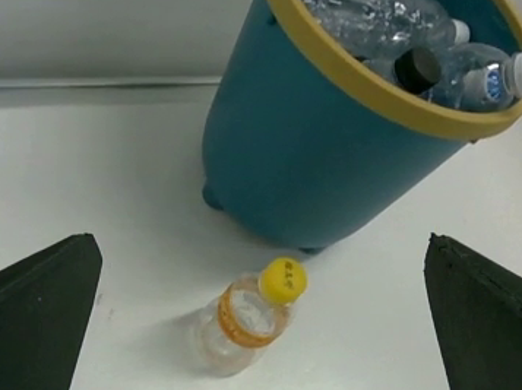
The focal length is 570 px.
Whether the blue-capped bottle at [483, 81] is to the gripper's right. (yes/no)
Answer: Yes.
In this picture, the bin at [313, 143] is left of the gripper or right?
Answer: Right.
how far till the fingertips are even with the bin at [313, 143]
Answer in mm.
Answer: 221mm.
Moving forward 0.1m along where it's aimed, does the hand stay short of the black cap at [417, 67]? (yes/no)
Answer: Yes.
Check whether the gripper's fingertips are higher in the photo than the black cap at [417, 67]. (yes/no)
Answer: No.
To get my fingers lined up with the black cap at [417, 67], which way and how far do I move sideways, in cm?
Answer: 9.9cm to the right.
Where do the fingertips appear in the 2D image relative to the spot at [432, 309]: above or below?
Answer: Above.
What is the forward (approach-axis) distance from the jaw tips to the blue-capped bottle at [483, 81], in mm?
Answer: 231mm.
